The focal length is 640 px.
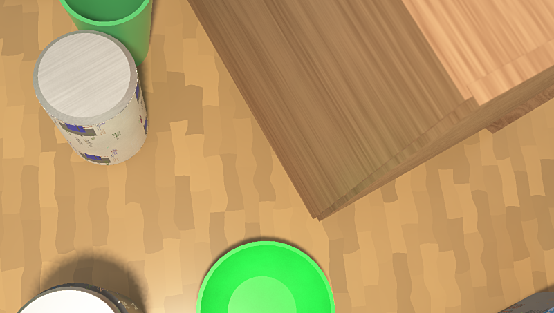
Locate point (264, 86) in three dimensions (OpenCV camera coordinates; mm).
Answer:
(-9, -52, 475)

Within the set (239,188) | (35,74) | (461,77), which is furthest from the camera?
(239,188)

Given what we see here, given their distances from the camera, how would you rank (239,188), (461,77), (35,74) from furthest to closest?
(239,188) → (35,74) → (461,77)

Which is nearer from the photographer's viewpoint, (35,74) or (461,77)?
(461,77)

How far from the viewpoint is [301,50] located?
0.368 metres

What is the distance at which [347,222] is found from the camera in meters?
0.537

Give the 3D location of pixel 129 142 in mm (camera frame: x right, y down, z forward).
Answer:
(-112, -10, 485)

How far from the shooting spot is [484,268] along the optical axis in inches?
21.38

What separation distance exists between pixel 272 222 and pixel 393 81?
0.876ft

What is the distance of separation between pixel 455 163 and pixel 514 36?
326 mm

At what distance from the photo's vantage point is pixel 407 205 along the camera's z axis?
548 mm

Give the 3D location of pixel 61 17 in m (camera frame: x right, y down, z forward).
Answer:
(-0.184, -0.119, 0.548)

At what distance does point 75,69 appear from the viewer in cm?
41.2

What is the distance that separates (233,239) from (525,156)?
271 mm

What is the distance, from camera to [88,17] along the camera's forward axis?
0.512 meters

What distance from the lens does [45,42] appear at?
54.0 cm

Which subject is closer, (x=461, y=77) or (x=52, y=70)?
(x=461, y=77)

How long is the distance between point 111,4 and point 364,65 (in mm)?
294

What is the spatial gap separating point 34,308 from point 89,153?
6.36 inches

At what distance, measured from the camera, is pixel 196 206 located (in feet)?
1.719

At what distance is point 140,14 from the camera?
1.463 ft

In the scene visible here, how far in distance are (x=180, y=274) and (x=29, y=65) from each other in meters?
0.215
